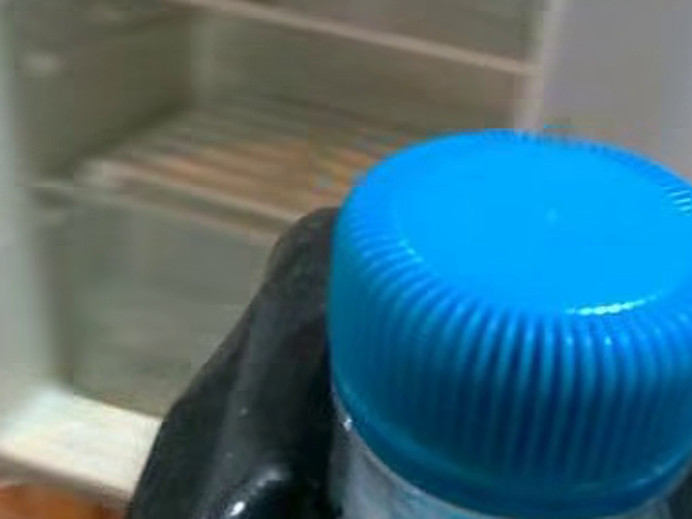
By my estimate, the point at (680,422) is two inches from the camera.
Straight-line distance, the point at (213,131) to the point at (265,74): five inches.
The point at (476,329) has a depth from the camera of two inches.
Comparing the point at (213,131) with the point at (323,397), the object at greater depth is the point at (213,131).
The distance between the lens and the point at (265,74) is thirty-three inches.
